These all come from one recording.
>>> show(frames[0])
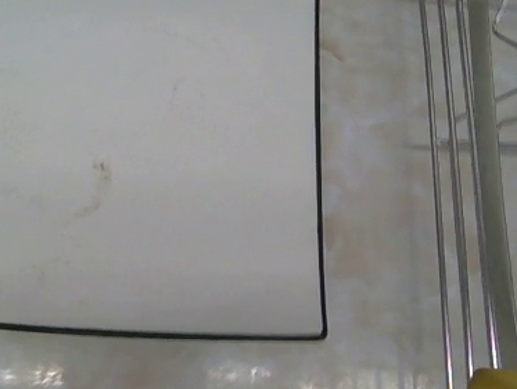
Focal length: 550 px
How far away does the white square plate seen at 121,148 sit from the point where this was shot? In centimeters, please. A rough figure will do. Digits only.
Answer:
32
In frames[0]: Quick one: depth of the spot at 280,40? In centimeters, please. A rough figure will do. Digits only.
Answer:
35
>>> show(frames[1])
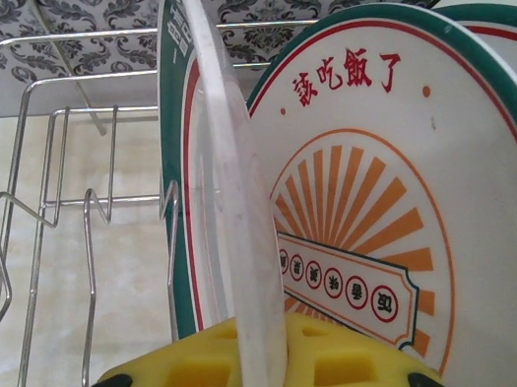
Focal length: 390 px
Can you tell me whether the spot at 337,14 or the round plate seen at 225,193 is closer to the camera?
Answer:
round plate seen at 225,193
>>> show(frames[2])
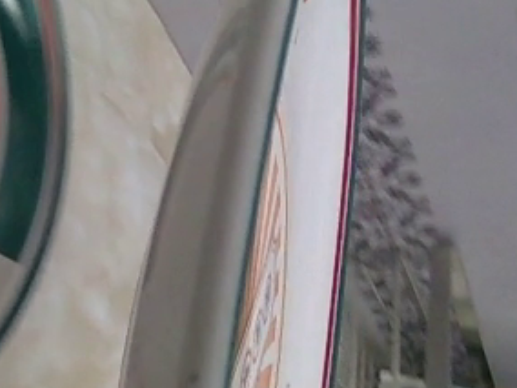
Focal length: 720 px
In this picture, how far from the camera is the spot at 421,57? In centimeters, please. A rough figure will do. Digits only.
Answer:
38
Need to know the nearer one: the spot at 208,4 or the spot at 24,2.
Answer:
spot at 24,2
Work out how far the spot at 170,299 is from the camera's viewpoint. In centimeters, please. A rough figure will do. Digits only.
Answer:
6
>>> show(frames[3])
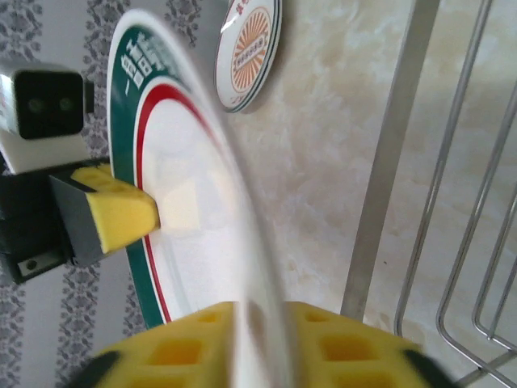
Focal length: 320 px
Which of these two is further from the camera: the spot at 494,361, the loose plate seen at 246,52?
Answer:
loose plate seen at 246,52
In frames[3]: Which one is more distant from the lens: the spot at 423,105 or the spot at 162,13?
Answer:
spot at 162,13
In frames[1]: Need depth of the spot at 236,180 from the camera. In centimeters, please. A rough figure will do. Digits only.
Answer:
6
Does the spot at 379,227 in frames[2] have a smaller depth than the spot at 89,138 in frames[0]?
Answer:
No.
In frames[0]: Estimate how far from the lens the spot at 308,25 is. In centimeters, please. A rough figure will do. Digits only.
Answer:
35
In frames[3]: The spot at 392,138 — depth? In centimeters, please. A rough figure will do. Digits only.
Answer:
13
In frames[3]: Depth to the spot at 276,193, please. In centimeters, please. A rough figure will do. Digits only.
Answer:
41
